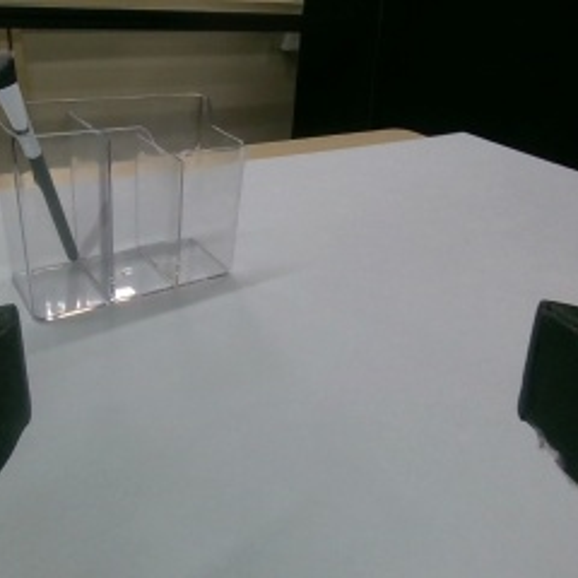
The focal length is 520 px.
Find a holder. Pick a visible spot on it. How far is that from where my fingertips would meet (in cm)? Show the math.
Where the fingertips would meet: at (267, 323), depth ≈ 11.4 cm
Holder: at (145, 162), depth ≈ 26.3 cm
Forward = object depth − fingertip depth = 26.3 − 11.4 = 14.9 cm
Right of the fingertips ≈ -4.8 cm
Down from the fingertips ≈ -7.1 cm
Distance = √(forward² + right² + down²) = √(14.9² + (-4.8)² + (-7.1)²) = 17.2 cm
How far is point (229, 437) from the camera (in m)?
0.225
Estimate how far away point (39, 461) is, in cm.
20.6
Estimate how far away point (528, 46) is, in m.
1.104
